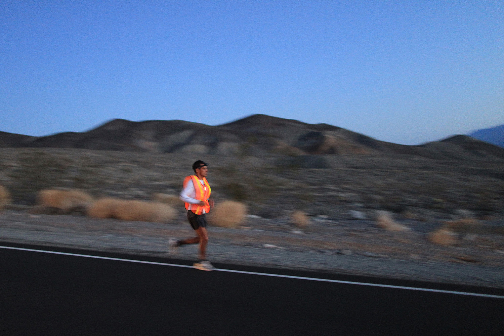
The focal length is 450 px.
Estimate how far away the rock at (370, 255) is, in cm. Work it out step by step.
Edge pixels: (362, 253), (378, 255)
Physical span ≈ 36.8 cm
Span in the image = sqrt((378 - 362)^2 + (255 - 253)^2) = 16 px
Depth = focal length * physical span / span in the image = 450 * 36.8 / 16 = 1035.0 cm
